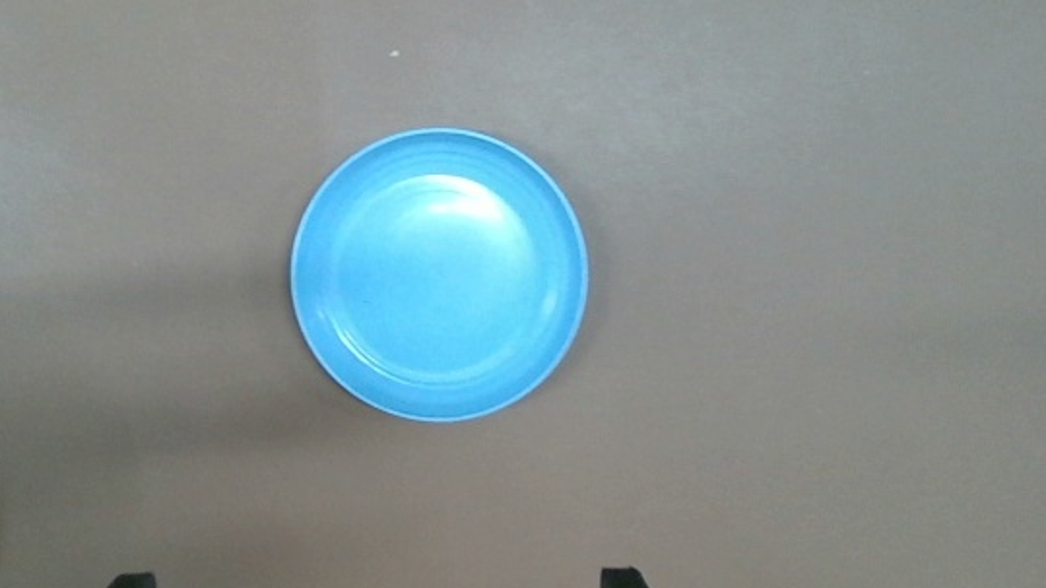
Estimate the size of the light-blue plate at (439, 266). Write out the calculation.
Actual size ≈ 19.9 cm
Edge pixels: (292, 274), (587, 274)
Size in the image = 587 - 292 = 295 px
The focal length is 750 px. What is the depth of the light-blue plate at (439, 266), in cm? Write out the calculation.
Depth = focal length · actual size / size in the image = 750 · 19.9 / 295 = 50.6 cm
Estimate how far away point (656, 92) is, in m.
0.502
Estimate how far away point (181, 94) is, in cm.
51.1
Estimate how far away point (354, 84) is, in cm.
50.6
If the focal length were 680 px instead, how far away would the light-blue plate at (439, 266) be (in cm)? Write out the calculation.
Depth = focal length · actual size / size in the image = 680 · 19.9 / 295 = 45.9 cm
